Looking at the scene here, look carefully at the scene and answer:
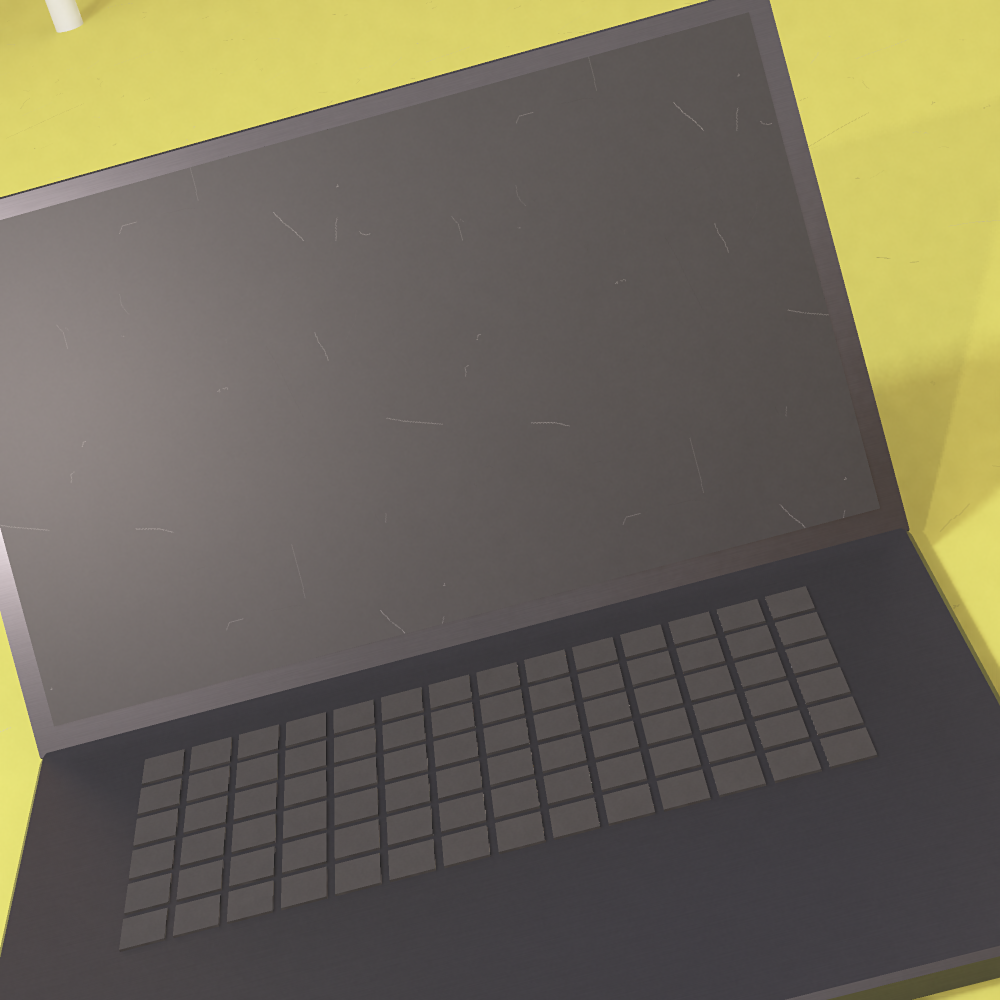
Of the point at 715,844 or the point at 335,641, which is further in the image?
the point at 335,641

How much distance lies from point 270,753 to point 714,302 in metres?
0.244

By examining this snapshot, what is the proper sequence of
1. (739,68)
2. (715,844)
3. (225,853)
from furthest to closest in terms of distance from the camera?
(739,68), (225,853), (715,844)

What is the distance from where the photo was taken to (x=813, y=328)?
77.6cm

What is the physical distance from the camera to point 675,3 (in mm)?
1521

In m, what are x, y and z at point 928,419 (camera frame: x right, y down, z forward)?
(0.187, -0.035, 0.870)

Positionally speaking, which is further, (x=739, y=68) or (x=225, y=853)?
(x=739, y=68)

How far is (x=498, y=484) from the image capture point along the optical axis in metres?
0.783

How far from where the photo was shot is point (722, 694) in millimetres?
712

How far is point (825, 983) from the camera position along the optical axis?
1.892ft

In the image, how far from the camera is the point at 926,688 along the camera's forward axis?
68.5 cm

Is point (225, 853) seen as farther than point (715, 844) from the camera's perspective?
Yes

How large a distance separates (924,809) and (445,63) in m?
1.023

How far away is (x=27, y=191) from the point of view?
789mm

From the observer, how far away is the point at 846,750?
2.182ft

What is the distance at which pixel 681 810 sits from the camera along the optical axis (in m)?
0.661

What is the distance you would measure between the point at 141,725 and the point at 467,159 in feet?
0.849

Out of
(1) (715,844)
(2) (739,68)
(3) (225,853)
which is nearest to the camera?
(1) (715,844)

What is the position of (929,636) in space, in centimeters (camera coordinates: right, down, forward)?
(15.3, 4.9, 71.0)

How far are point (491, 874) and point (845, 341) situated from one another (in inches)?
10.22

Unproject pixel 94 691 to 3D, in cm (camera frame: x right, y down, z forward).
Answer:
(-16.2, 7.6, 79.2)

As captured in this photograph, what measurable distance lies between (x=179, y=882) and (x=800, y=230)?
0.340m

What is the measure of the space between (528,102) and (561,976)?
34.6cm
